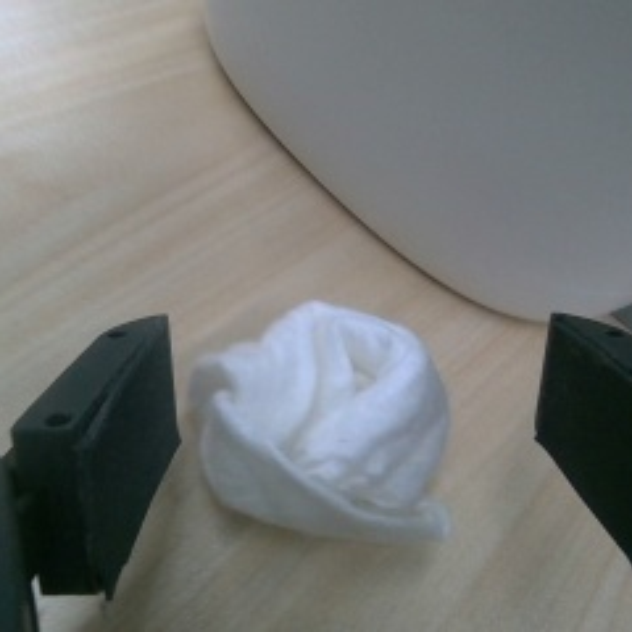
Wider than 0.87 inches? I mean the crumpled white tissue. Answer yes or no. yes
